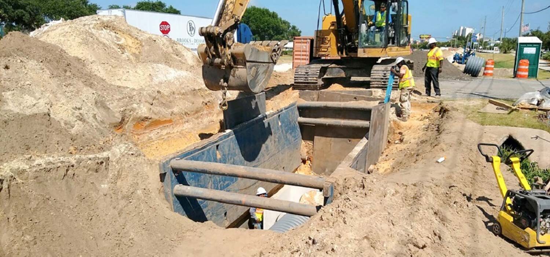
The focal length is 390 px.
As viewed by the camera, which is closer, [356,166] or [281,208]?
[281,208]

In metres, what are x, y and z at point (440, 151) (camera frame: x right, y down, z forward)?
(2.78, 0.38, 6.55)

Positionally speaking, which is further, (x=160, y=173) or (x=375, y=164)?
(x=375, y=164)

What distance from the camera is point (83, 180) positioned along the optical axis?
167 inches

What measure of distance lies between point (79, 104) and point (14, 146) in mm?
2336

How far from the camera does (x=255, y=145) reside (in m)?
7.45

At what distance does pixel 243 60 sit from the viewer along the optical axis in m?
5.39

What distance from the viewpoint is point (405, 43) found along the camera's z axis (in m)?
11.1

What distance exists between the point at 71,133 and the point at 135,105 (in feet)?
8.09

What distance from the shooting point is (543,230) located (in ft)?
12.4

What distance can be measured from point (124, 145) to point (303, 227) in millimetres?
2648

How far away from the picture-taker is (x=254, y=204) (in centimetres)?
476

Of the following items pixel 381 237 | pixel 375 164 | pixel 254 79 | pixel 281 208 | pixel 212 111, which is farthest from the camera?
pixel 212 111

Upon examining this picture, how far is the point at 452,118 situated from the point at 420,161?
2.48 m

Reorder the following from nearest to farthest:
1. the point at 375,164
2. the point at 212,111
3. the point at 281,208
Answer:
1. the point at 281,208
2. the point at 375,164
3. the point at 212,111

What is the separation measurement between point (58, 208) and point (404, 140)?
6808 mm

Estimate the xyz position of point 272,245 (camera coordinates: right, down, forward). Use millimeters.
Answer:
(-20, 1158, 3875)

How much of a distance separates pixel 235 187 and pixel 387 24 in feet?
20.3

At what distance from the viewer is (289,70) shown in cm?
1655

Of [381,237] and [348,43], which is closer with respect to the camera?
[381,237]

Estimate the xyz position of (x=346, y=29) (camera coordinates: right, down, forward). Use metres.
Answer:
(1.98, -2.74, 10.77)

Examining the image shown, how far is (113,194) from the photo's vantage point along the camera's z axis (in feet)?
14.4

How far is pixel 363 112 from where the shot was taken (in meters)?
8.66
